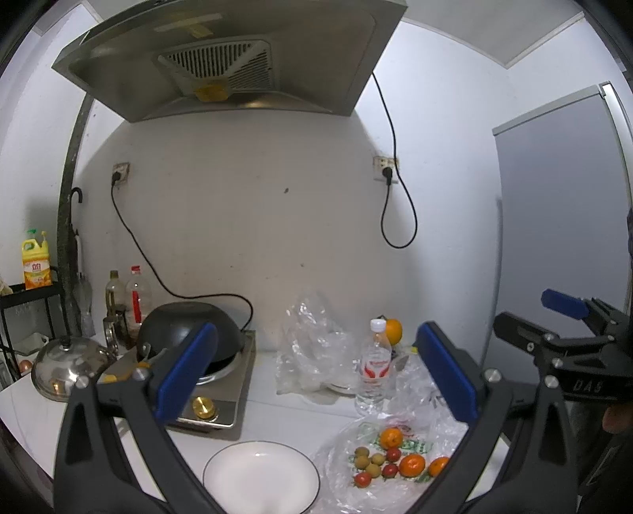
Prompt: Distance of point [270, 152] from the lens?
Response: Approximately 73.5cm.

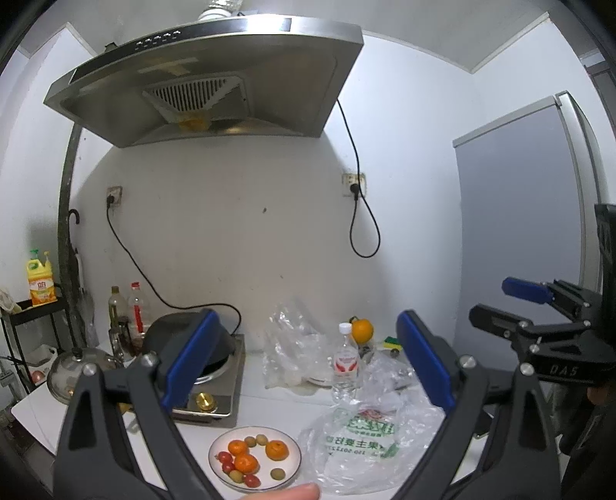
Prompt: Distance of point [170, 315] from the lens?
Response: Approximately 64.8cm.

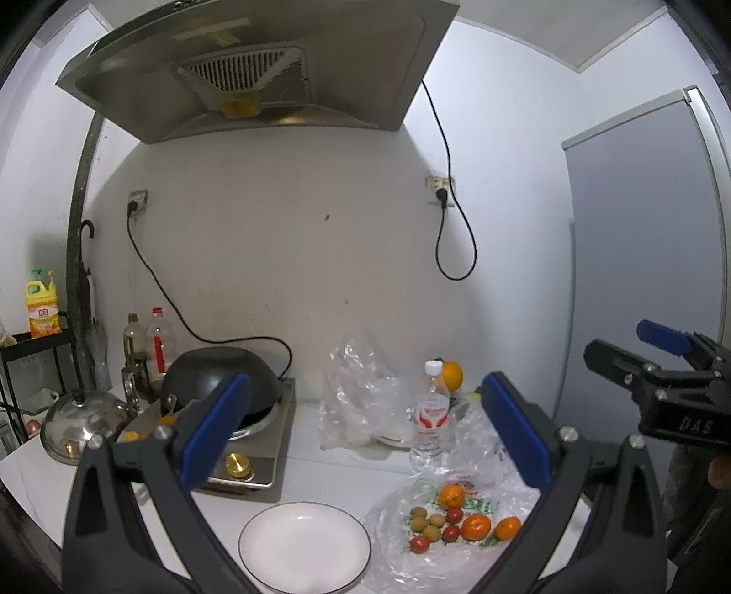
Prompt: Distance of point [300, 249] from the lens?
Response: Approximately 75.4cm.

